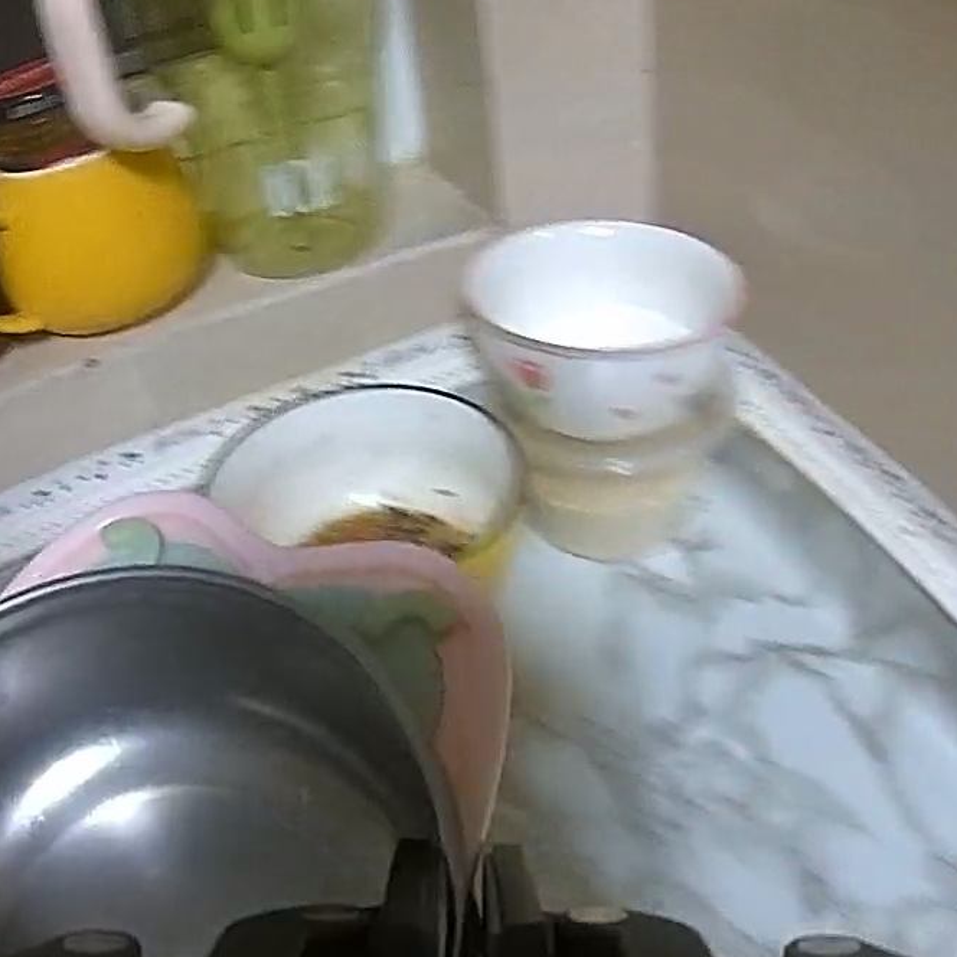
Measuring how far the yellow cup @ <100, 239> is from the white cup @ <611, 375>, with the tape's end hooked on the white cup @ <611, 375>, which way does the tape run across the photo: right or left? Left
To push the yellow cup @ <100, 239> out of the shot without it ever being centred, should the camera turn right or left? Right
